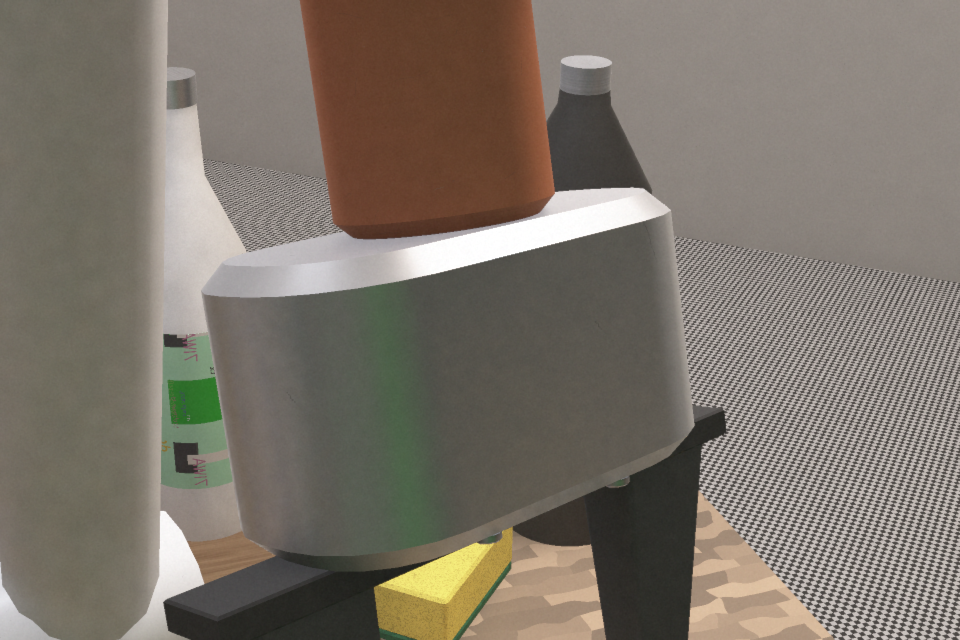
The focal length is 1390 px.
Q1. Camera distance of pixel (510, 556) (cm)? A rough figure will do.
A1. Around 88 centimeters

Q2. What is the distance between pixel (702, 240) and pixel (510, 556), measured point to point (cm)? A rough figure will do.
A2. Around 244 centimeters

Q3. What is the distance between pixel (5, 152) and pixel (651, 469), measured point to point (cm)? A rough figure will do.
A3. Around 23 centimeters

Q4. What is the depth value of pixel (86, 545) (cm)? A rough figure will do.
A4. Around 50 centimeters

Q5. how far away is pixel (5, 152) from the camera in this shot
Use cm. A rough figure will do.
A5. Around 41 centimeters

Q6. Which is more close to camera, pixel (651, 469) or pixel (167, 417)?
A6. Pixel (651, 469)

Q7. distance from camera to pixel (527, 525) (cm)? A rough figure will do.
A7. Around 91 centimeters

